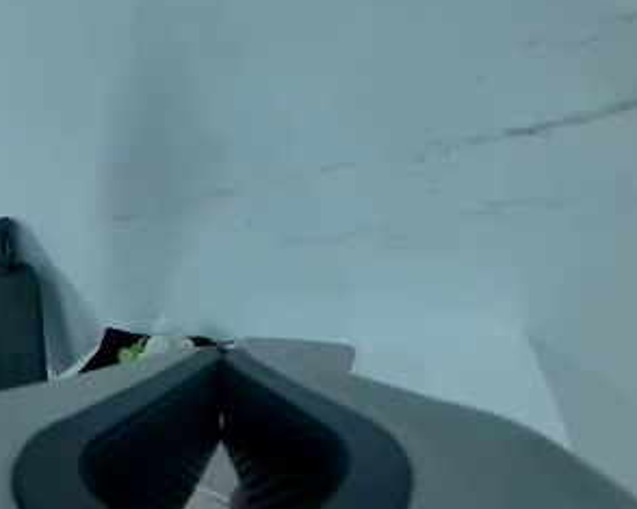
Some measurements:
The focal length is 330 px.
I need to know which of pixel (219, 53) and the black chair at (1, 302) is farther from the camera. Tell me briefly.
That would be the black chair at (1, 302).
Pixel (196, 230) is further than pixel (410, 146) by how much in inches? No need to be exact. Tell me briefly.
Around 5 inches, I think.
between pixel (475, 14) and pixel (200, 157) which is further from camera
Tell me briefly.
The farther one is pixel (200, 157).
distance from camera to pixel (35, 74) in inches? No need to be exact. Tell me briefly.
20 inches from the camera.
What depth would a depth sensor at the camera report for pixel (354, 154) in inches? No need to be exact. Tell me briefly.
About 18 inches from the camera.
